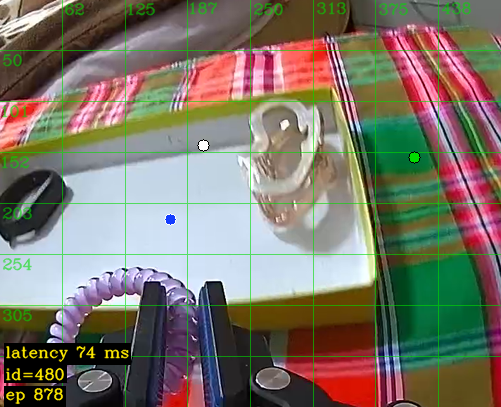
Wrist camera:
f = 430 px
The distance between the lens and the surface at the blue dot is 26.5 cm.
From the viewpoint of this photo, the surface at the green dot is 26.1 cm away.
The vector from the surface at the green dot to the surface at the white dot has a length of 14.5 cm.
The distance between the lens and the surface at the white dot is 30.4 cm.
